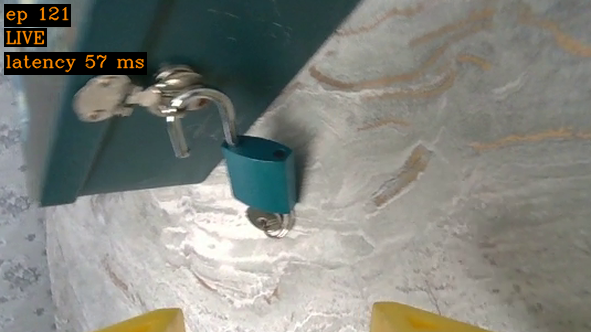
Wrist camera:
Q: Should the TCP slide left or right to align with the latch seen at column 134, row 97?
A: left
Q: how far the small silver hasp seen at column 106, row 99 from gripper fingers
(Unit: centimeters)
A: roughly 7.6 centimeters
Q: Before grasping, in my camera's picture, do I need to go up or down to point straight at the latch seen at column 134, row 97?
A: up
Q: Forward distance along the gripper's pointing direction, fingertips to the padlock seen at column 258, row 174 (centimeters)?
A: roughly 5.7 centimeters
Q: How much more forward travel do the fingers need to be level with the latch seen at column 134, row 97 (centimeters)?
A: roughly 5.1 centimeters
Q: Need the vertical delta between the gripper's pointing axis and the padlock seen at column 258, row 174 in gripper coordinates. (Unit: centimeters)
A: up 0.8 centimeters
